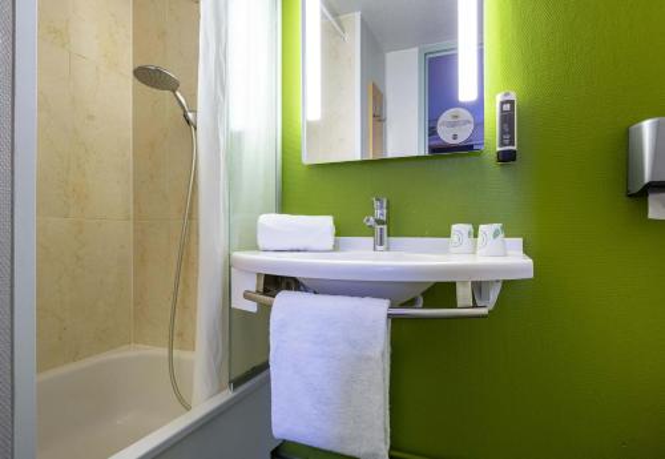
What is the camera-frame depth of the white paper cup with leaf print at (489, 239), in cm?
91.4
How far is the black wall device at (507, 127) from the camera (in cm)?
99.5
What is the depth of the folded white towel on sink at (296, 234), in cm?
107.8
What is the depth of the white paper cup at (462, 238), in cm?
101.1
